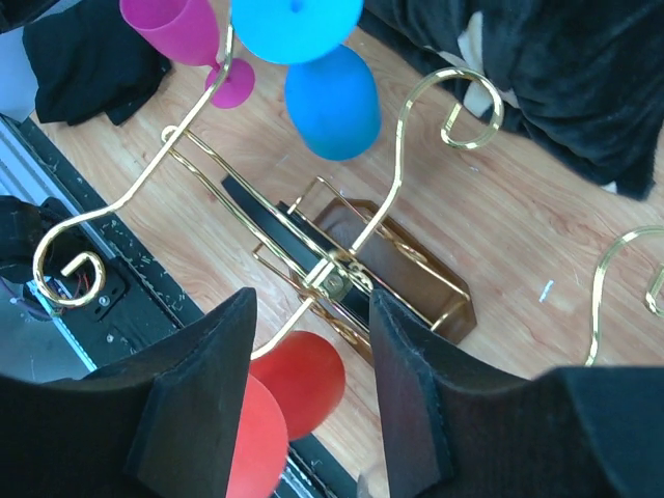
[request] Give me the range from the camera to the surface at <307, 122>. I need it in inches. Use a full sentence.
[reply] Along the camera's viewing axis, the surface at <307, 122> is 12.8 in out.
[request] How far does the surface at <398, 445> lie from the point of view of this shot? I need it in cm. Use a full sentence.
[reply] The estimated depth of the surface at <398, 445> from the camera is 8.8 cm.
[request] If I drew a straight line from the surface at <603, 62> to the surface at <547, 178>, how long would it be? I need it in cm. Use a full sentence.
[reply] The surface at <547, 178> lies at a distance from the surface at <603, 62> of about 14.3 cm.
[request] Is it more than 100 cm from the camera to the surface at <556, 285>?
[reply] No
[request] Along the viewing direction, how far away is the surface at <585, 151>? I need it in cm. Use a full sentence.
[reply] Along the camera's viewing axis, the surface at <585, 151> is 40.3 cm out.
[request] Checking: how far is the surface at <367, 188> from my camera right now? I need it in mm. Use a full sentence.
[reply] In camera coordinates, the surface at <367, 188> has a depth of 493 mm.
